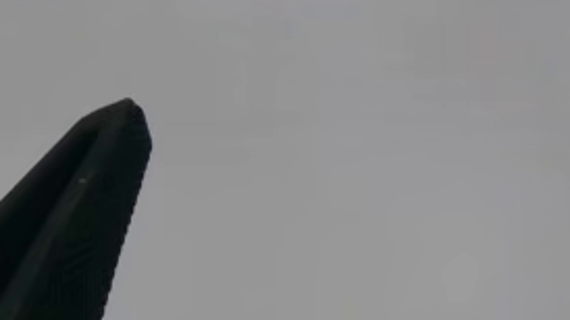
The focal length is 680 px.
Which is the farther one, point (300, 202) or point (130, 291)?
point (300, 202)

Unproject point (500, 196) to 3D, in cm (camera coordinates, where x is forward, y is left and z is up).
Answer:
(29.7, -9.8, -1.6)

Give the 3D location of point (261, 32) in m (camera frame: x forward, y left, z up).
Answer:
(0.394, 0.013, 0.074)

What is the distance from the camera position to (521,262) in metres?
0.271

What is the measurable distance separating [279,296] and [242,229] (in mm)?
38

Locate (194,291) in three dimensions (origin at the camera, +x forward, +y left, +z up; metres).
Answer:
(0.270, 0.034, -0.052)

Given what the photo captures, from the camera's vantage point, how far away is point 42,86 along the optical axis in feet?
1.195

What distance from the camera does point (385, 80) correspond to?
359 millimetres

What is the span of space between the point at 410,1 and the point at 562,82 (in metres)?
0.110

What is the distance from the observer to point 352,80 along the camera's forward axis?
0.359 metres

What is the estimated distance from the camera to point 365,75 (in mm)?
362

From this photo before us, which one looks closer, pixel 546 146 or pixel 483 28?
pixel 546 146

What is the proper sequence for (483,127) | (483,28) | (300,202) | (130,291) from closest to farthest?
(130,291)
(300,202)
(483,127)
(483,28)

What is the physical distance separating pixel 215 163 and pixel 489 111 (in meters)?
0.141

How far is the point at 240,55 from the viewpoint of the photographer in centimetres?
37.9

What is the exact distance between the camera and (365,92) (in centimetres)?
35.2

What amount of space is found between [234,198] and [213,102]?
0.222ft

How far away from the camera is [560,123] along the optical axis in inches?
12.96

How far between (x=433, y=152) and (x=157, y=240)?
5.22 inches

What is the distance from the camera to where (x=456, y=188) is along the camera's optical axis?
0.992 ft

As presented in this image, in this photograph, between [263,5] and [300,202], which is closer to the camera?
[300,202]

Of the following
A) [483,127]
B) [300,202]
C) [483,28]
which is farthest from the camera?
[483,28]

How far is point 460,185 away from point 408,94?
0.220ft
